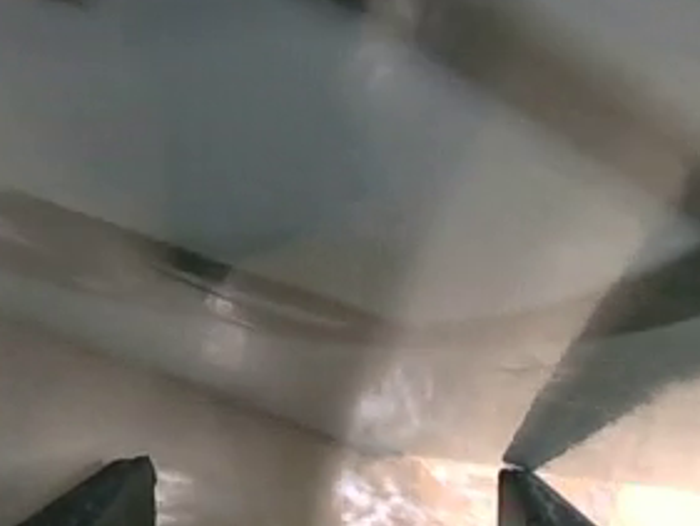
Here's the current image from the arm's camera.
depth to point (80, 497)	12.4cm.
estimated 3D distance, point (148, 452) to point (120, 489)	2.7cm.
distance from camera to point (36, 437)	14.7cm.
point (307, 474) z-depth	17.0cm.
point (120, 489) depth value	12.9cm.
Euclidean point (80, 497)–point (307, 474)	5.4cm.
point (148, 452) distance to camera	15.6cm.
